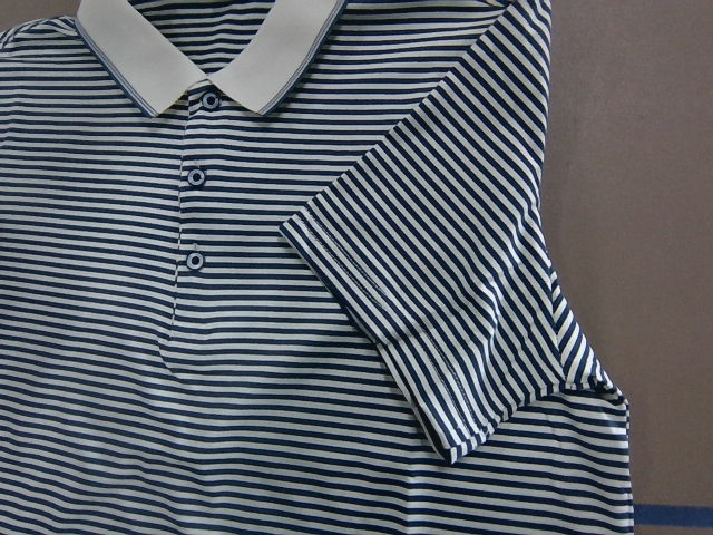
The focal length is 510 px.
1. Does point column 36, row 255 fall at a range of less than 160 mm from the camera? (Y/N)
N.
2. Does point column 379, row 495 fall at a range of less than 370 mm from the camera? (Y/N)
Y.
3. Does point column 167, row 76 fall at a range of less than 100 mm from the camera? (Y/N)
N.
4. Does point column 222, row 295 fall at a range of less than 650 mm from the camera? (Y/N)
Y.
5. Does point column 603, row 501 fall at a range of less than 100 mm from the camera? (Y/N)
N.
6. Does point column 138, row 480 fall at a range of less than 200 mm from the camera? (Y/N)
N.
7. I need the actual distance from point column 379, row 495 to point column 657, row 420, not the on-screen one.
146 mm.
